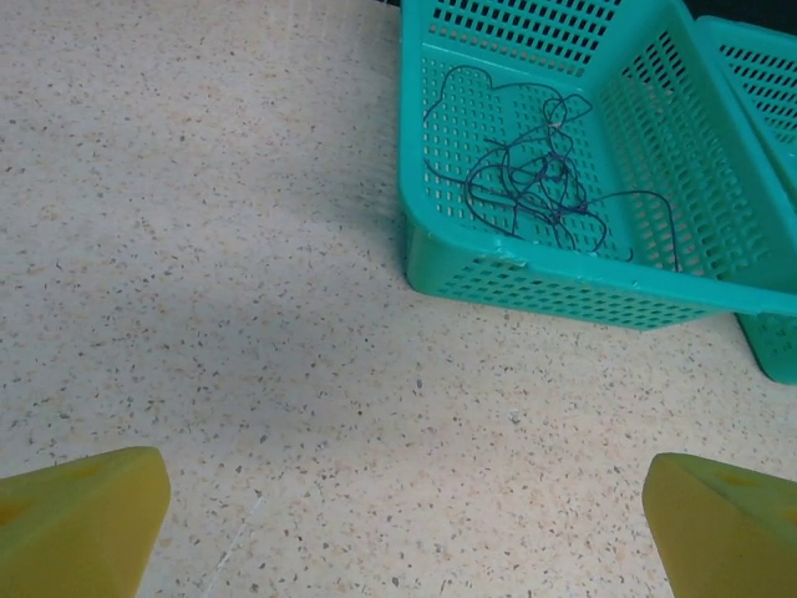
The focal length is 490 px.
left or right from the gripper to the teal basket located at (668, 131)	right
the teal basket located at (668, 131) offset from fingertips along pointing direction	35 centimeters
